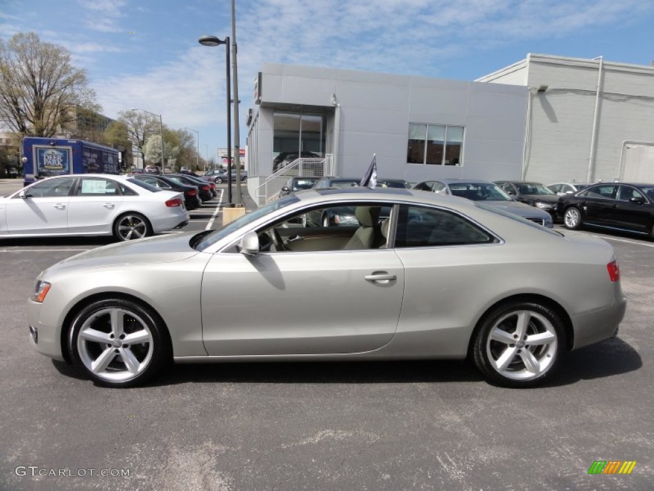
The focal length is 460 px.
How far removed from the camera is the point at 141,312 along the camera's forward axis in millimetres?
3295

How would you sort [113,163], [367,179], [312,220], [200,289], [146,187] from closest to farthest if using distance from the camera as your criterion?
1. [200,289]
2. [312,220]
3. [367,179]
4. [146,187]
5. [113,163]

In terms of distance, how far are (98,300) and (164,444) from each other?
3.85 ft

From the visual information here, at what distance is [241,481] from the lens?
2.47 m

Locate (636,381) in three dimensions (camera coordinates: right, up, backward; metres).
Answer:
(2.48, -1.09, -3.70)

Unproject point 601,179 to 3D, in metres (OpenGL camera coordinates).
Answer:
(15.37, 3.71, -25.89)

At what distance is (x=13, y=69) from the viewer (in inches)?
1850

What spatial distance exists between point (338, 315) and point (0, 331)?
11.7 ft

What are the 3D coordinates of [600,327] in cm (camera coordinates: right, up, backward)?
(210, -62, -354)

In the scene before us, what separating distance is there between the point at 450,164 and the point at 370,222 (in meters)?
21.1

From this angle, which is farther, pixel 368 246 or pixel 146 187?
pixel 146 187

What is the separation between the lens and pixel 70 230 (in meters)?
9.60

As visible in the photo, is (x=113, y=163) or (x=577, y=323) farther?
(x=113, y=163)

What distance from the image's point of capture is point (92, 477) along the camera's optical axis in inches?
97.7

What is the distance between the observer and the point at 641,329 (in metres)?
4.91

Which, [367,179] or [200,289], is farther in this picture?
[367,179]

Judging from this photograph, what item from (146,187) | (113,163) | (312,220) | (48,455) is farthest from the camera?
(113,163)

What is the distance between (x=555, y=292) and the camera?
3412 mm

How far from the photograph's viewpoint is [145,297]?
326 centimetres

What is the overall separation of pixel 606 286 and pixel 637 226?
10017 millimetres

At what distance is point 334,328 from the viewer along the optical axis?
11.0ft

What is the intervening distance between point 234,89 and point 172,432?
14355mm

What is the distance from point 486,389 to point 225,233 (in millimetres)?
2359
